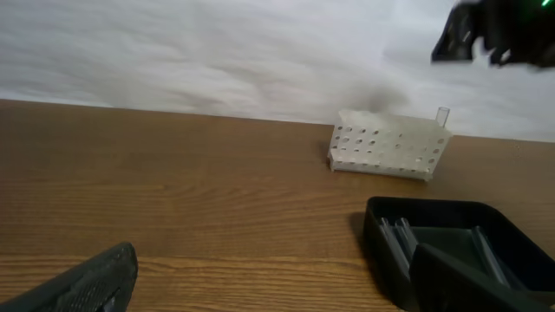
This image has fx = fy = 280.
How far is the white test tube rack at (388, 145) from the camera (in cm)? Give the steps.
Physical size ≈ 20.0 cm
Edge pixels: (329, 144), (447, 144)
Size in pixels = 447 - 329 = 118 px
Distance from the camera = focal length * physical size / size in pixels = 280 * 20.0 / 118 = 47.5 cm
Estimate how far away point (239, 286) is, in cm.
27.4
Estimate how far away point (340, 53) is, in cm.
57.9
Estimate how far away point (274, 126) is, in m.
0.61
